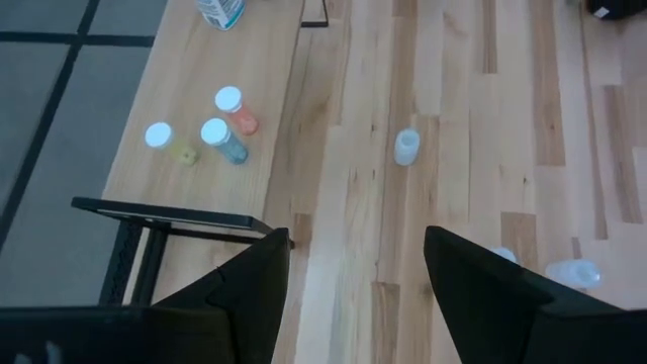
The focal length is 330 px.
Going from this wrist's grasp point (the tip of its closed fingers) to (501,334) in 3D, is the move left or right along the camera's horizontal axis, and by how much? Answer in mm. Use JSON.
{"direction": "right", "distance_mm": 26}

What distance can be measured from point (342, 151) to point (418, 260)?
0.654ft

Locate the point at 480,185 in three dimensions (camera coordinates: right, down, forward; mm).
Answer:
(224, 0, 475)

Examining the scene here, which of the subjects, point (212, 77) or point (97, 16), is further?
point (97, 16)

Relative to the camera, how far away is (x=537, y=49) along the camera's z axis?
53.0 cm

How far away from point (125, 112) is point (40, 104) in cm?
53.4

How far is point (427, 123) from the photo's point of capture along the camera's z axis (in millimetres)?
515

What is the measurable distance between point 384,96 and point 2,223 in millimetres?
1957

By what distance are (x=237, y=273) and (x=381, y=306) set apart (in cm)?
40.9

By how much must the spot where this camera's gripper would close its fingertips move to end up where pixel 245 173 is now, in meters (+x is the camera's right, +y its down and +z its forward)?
(-0.101, -0.033, 0.256)

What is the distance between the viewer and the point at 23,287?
1.433 meters

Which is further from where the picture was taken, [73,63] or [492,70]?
[73,63]

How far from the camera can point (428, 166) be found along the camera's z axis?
494 mm

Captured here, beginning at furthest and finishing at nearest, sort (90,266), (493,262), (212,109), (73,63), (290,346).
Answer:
(73,63) → (90,266) → (290,346) → (212,109) → (493,262)

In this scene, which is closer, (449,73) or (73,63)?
(449,73)

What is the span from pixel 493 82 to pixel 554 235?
0.250m

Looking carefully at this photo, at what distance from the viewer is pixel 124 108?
1.659 metres

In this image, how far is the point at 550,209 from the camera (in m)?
0.452

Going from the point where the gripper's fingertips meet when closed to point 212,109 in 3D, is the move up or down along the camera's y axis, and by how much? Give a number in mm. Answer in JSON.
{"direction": "up", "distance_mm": 111}

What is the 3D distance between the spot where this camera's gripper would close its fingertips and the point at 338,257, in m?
0.371

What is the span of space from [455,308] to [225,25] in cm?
44.9

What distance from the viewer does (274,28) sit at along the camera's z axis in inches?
16.61

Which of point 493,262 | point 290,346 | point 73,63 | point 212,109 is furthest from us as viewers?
point 73,63

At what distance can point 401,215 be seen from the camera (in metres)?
0.477

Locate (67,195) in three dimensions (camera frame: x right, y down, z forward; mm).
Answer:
(-1239, 48, 1547)

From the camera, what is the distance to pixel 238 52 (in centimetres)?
41.7

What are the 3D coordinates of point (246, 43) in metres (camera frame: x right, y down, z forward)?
(-0.103, -0.182, 0.419)
